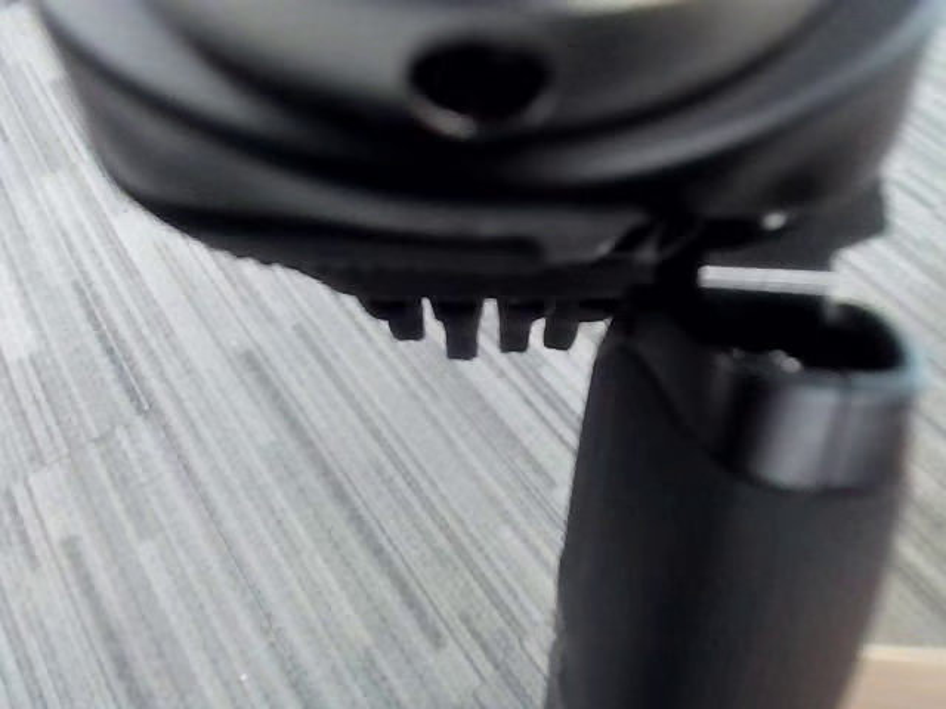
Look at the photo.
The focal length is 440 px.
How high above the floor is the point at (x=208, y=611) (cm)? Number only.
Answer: 0.0
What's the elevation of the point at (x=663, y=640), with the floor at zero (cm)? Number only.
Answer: 49.4
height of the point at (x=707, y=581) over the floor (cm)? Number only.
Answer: 50.2
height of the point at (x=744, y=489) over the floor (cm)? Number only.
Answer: 51.1
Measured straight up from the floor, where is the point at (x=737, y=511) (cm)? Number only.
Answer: 50.9
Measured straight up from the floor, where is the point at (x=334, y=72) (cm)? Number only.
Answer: 52.9
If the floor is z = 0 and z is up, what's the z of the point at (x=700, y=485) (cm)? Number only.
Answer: 50.8
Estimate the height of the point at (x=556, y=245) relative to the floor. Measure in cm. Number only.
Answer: 51.4
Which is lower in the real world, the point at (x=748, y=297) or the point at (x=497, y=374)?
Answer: point at (x=497, y=374)
